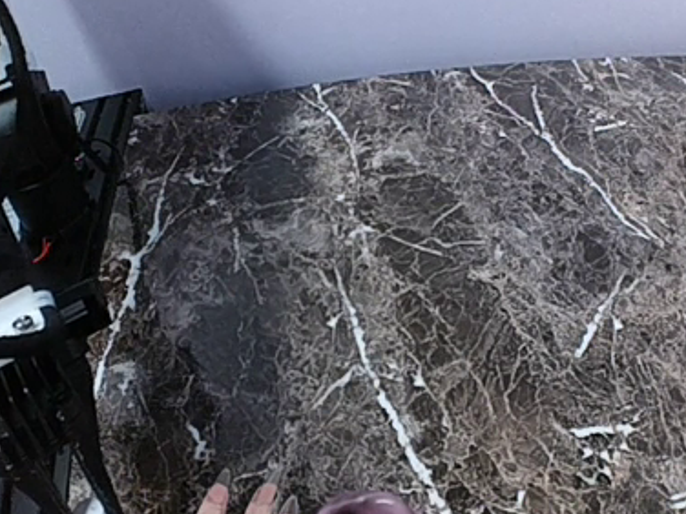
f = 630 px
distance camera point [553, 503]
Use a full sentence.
The camera depth at point [553, 503] is 0.305 meters.
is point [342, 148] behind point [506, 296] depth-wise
Yes.
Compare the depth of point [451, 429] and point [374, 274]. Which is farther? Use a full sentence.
Depth comparison of point [451, 429] and point [374, 274]: the farther is point [374, 274].
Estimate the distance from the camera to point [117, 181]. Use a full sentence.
The range from the camera to point [117, 181] is 0.539 meters.
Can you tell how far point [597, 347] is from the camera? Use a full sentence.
The range from the camera to point [597, 347] is 0.374 meters.
